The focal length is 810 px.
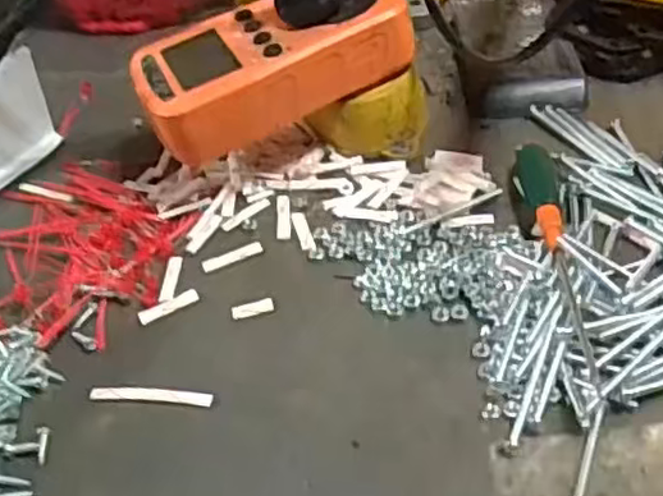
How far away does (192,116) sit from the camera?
0.355 metres

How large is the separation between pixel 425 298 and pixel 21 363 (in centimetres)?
16.8

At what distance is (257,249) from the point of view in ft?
1.226

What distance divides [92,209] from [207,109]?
0.298 ft

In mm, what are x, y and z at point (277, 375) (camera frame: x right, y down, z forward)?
(-21, 51, 323)

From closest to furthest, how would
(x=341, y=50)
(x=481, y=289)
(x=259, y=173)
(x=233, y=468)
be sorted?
(x=233, y=468)
(x=481, y=289)
(x=341, y=50)
(x=259, y=173)

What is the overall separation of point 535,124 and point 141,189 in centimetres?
20.4

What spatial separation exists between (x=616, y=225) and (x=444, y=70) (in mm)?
155

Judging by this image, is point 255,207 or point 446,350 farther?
point 255,207

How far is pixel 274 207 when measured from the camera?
15.38 inches

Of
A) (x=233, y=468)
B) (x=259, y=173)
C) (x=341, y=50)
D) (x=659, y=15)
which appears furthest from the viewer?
(x=659, y=15)

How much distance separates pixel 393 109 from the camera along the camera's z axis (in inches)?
15.49

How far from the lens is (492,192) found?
1.233ft

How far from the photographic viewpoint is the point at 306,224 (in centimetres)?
38.1

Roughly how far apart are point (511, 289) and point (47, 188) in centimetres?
24.2

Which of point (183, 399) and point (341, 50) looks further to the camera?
point (341, 50)

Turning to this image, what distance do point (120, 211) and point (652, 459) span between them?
264 mm

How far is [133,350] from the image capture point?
341 millimetres

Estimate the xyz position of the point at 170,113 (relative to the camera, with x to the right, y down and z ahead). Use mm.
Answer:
(-69, -59, 354)

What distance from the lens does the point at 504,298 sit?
328 millimetres

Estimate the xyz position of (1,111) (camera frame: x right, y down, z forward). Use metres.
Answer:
(-0.169, -0.070, 0.424)

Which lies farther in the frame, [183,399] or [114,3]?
[114,3]

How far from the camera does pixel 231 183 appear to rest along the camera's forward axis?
0.403 m
